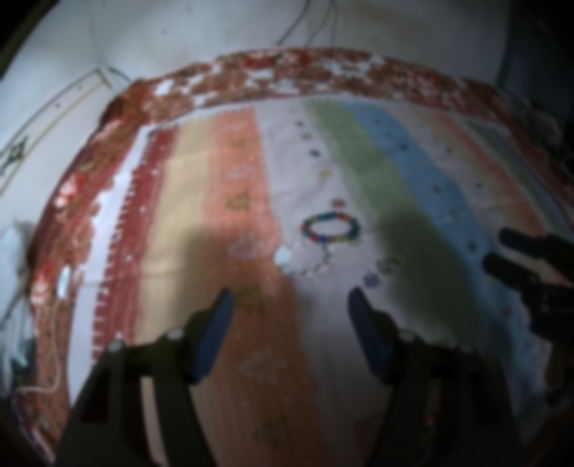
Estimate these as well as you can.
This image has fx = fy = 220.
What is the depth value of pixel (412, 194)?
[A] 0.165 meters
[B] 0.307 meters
B
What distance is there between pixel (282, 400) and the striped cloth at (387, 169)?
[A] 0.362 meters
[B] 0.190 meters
A
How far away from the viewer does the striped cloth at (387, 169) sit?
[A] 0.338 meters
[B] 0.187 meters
A
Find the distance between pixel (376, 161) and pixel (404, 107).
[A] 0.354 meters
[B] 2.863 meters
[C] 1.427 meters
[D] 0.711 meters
A
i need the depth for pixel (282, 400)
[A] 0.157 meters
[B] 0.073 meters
A
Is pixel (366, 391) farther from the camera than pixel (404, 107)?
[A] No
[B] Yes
A
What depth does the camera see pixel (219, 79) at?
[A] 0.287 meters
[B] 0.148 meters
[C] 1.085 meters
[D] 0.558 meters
D
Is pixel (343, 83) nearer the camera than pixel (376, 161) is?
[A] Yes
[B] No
B
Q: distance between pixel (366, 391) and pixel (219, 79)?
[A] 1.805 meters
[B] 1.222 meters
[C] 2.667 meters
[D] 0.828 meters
D
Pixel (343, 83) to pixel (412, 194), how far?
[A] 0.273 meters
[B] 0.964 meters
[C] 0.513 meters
C
